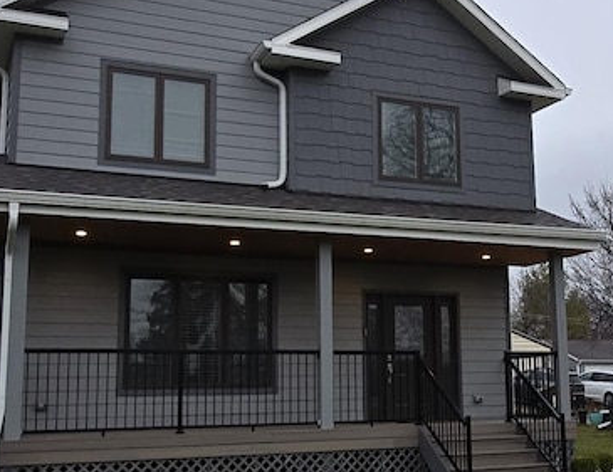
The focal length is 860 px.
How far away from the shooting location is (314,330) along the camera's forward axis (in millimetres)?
11895

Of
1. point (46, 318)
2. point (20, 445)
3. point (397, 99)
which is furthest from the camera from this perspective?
point (397, 99)

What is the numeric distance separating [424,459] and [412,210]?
3.17 m

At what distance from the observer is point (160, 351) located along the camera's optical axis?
989cm

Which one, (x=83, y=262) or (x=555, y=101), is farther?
(x=555, y=101)

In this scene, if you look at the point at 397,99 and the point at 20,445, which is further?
the point at 397,99

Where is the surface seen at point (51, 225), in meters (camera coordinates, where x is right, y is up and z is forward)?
(-2.87, 0.11, 9.78)

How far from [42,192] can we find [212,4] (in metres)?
4.32

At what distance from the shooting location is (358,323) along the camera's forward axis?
12.1 m

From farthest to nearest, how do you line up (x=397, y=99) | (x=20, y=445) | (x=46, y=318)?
(x=397, y=99) → (x=46, y=318) → (x=20, y=445)

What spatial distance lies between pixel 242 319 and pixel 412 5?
534 centimetres

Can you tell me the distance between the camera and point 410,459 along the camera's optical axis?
1055cm

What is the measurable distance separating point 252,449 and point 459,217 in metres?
4.07

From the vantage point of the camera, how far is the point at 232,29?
39.4 ft

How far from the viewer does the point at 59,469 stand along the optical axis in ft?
29.7

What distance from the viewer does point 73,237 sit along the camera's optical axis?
414 inches

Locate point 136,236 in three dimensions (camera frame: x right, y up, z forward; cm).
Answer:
(-203, 0, 1040)

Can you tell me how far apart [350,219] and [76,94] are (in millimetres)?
3823

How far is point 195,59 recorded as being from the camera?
11.7 metres

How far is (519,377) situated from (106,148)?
6.34 m

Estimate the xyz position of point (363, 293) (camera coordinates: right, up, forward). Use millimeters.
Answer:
(817, -816, 12289)

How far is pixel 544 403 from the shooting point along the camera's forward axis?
1077 centimetres

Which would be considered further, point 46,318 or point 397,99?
point 397,99
